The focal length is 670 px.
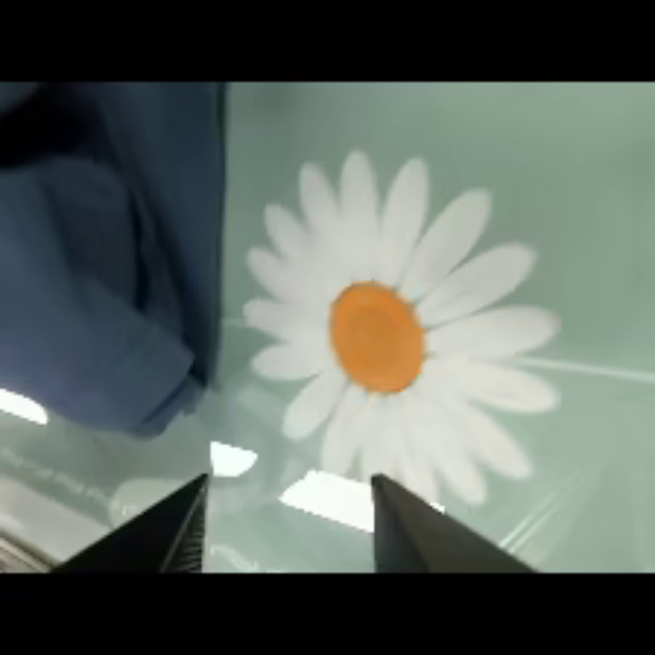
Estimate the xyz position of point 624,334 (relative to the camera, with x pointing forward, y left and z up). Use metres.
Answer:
(0.176, -0.089, 0.008)

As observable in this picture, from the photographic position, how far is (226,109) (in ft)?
0.814

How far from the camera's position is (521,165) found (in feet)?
0.592

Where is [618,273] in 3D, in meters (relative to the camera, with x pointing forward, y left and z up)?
(0.172, -0.086, 0.023)

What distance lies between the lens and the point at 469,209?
194 millimetres

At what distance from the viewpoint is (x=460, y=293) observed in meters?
0.203

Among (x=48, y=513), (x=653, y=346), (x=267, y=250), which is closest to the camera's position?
(x=653, y=346)

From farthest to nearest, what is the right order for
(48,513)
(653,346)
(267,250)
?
(48,513) > (267,250) > (653,346)

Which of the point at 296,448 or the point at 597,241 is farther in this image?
the point at 296,448

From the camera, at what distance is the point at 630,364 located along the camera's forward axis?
0.580 ft

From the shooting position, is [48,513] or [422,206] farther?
[48,513]

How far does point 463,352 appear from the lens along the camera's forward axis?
0.683 ft

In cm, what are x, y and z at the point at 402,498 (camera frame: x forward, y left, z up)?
(17.4, -3.1, -3.5)

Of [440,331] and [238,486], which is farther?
[238,486]

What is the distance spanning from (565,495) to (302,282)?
0.372 feet

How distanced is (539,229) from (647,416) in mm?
57

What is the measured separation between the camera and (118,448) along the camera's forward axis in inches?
14.77

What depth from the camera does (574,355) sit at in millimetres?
186

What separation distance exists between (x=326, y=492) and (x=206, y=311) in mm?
91

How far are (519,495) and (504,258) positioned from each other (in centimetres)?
7.4

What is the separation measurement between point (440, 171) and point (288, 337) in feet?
0.293

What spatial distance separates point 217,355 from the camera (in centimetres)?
29.1

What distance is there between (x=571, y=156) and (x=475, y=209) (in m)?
0.029
